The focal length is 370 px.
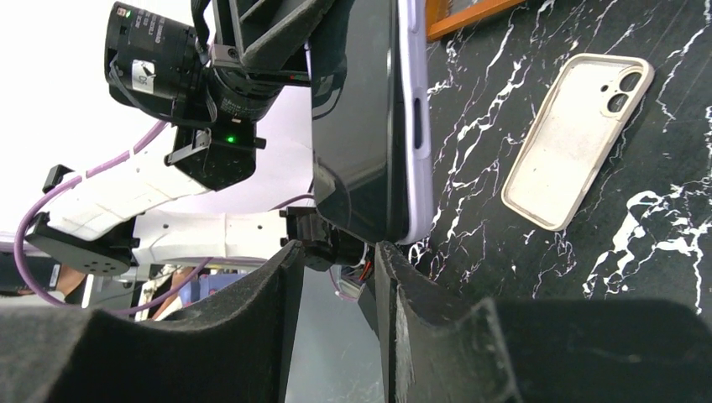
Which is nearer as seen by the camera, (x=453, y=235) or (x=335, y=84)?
(x=335, y=84)

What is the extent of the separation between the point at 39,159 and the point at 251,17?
665 millimetres

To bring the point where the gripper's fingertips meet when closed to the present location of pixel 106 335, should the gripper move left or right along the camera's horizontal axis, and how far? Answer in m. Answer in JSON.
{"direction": "left", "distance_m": 0.018}

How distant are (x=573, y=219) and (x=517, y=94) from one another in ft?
0.495

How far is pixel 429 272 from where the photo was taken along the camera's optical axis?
46.3cm

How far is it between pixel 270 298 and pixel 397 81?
0.286 feet

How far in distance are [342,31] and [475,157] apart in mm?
306

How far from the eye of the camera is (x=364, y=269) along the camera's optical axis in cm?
58.3

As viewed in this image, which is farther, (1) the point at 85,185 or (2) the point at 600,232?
(1) the point at 85,185

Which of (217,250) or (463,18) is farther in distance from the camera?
(217,250)

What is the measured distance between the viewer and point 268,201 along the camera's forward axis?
32.32 inches

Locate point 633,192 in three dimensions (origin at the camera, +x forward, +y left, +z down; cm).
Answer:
(27.6, -21.2, -1.0)

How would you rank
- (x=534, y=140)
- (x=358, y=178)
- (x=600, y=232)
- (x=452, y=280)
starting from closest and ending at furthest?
(x=358, y=178) → (x=600, y=232) → (x=534, y=140) → (x=452, y=280)

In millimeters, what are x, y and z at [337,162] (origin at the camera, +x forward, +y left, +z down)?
(175, 9, -21)

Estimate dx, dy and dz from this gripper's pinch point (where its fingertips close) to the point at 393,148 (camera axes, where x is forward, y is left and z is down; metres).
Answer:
(-0.011, -0.022, -0.039)

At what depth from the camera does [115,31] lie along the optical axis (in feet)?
0.751

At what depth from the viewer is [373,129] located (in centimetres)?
14.6

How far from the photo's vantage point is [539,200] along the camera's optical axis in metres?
0.342

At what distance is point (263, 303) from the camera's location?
88mm

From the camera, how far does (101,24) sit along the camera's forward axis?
567 millimetres

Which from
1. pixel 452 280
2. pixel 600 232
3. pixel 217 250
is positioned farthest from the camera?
pixel 217 250

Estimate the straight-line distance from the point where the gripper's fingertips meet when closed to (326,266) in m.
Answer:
0.412

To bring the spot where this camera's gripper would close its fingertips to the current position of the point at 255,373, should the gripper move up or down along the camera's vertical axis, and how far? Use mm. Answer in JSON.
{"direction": "down", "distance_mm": 20}

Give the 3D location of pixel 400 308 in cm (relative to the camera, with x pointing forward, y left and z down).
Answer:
(8.1, -1.0, 2.3)

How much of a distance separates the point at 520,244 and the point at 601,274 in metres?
0.078

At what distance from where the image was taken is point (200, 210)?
76.6 cm

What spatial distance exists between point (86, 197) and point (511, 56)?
0.477 metres
